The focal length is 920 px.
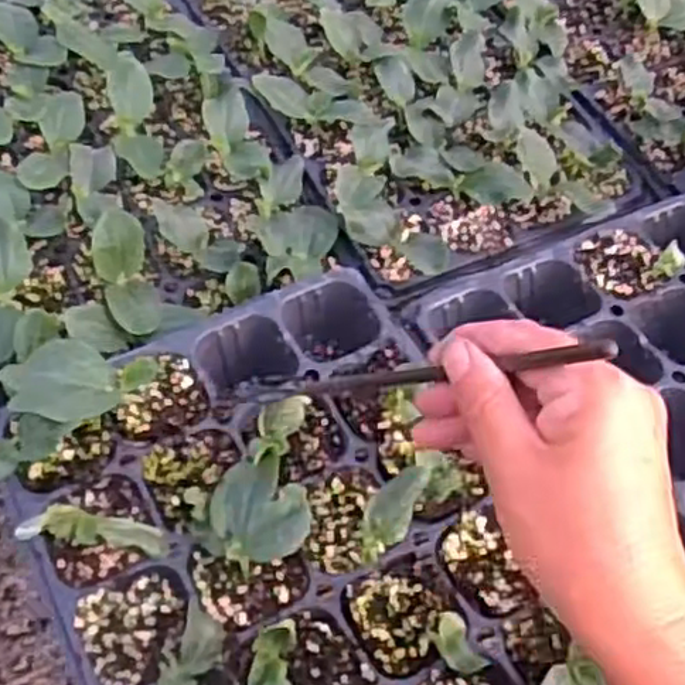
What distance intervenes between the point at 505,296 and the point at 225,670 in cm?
29.2

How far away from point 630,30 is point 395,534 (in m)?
0.564

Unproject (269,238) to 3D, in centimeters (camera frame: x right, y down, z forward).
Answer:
(-5.0, -7.1, 62.5)

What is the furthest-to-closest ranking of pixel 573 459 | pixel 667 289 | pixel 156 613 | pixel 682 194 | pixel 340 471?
pixel 682 194
pixel 667 289
pixel 340 471
pixel 156 613
pixel 573 459

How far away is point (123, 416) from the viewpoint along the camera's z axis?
0.531 meters

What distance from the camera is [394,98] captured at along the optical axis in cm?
72.6

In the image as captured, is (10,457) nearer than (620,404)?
No

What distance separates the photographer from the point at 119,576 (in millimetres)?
479

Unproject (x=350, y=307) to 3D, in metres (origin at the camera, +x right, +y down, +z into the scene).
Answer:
(0.005, -0.023, 0.614)

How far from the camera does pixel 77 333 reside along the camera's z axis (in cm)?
57.8

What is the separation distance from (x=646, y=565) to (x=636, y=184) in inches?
19.51

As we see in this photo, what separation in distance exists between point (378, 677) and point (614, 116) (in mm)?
507

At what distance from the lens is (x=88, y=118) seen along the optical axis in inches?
27.94

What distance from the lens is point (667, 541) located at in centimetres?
30.2

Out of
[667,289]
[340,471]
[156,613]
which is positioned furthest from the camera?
[667,289]

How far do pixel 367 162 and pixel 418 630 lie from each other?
13.69 inches

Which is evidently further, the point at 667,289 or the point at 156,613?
the point at 667,289

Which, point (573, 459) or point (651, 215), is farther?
point (651, 215)

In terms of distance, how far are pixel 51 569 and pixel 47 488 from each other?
0.047m

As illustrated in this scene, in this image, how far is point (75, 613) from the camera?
0.467 meters

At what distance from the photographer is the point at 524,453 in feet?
0.994

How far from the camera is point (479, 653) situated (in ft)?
1.526

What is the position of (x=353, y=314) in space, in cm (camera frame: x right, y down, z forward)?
(0.7, -1.9, 61.8)
